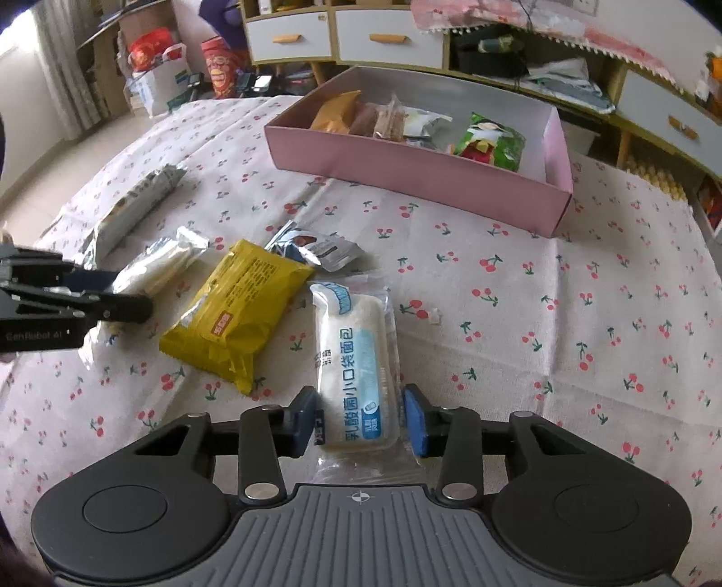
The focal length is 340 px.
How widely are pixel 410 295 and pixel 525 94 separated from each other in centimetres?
98.8

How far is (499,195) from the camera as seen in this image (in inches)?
8.70

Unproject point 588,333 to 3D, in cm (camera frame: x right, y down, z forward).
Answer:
(14.4, 1.4, 17.9)

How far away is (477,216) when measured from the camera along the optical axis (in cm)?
24.3

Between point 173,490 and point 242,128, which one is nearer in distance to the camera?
point 173,490

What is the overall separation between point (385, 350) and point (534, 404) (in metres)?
0.09

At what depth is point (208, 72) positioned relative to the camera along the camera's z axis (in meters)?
1.25

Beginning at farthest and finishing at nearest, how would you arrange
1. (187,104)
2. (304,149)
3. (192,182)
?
(187,104)
(192,182)
(304,149)

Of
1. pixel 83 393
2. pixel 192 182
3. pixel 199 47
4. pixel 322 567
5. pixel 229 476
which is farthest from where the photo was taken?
pixel 199 47

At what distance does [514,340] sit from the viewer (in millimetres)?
181

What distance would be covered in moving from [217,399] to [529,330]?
0.604ft

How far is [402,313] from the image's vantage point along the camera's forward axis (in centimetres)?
19.6

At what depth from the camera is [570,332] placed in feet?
0.59

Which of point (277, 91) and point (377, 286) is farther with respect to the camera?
point (277, 91)

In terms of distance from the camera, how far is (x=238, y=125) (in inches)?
14.34

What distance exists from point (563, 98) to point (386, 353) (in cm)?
101.6

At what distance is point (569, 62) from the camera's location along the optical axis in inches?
25.71

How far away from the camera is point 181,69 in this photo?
123.4 cm

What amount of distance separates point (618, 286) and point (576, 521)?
0.23 m

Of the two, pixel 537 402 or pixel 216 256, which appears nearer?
pixel 537 402

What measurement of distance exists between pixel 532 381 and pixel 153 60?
1956 mm

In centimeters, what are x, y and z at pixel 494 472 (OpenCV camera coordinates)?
(6.1, 7.5, 13.5)

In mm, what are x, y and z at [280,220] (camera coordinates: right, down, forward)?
(-62, -69, 244)
